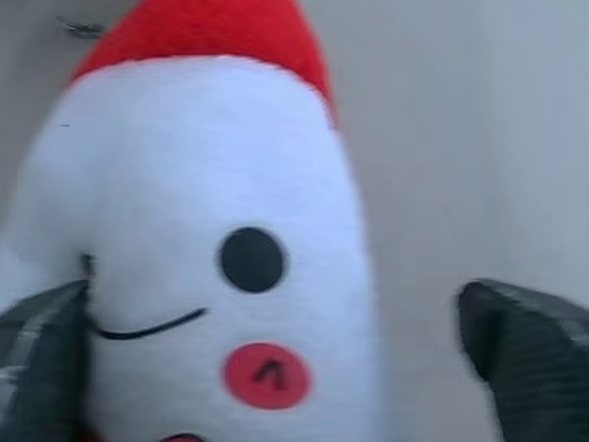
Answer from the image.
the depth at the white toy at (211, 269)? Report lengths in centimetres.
9 cm.
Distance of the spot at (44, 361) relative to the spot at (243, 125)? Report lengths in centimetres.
5 cm.
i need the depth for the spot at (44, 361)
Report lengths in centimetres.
7 cm.
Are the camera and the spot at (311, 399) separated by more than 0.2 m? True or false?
False.
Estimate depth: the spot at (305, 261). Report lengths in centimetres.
9 cm.
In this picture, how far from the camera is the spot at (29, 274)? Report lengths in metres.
0.10 m.
